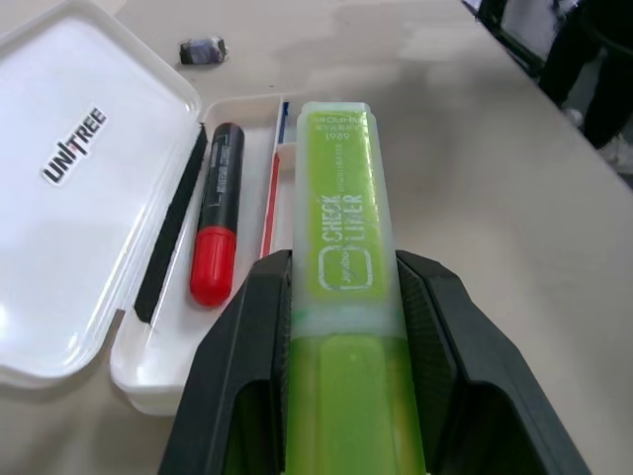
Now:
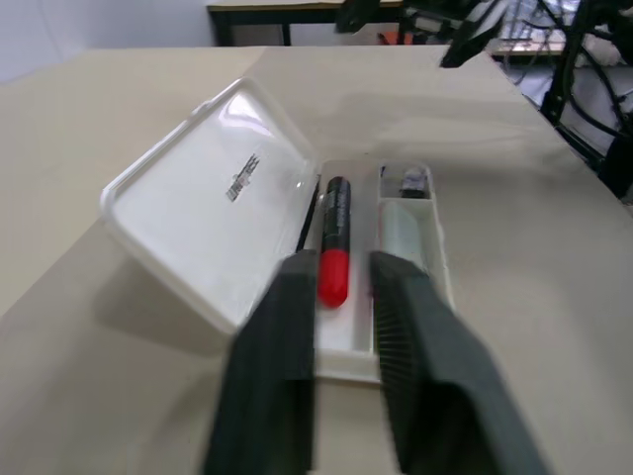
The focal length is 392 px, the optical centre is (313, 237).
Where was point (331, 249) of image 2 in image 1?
[208, 226]
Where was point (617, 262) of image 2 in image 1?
[555, 195]
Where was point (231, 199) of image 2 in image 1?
[55, 178]
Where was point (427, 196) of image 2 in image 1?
hidden
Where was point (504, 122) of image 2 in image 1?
[431, 32]
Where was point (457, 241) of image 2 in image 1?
hidden
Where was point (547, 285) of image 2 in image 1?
[477, 235]
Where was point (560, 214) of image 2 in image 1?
[492, 140]
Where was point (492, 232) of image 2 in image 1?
[414, 173]
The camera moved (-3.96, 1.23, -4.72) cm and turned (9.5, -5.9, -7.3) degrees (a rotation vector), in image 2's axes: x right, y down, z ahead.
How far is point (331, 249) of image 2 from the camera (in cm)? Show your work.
In image 1: (208, 226)
Lens distortion: small
Without the rotation = (208, 226) rotated by (-9.5, 5.9, 7.3) degrees = (248, 280)
Shift in x = 248 - 331 = -83 px
Pixels from centre = 248 - 313 = -65 px
Depth = (focal length · move right - pixels from centre · move ahead) / shift = (392 · (-3.96) - (-65) · (-4.72)) / (-83) = (-1552.32 - 306.8) / (-83) = -1859.12 / (-83) = 22.4 cm
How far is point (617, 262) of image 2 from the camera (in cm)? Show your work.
In image 1: (555, 195)
Lens distortion: too large to triangulate
Depth ≈ 23.3 cm
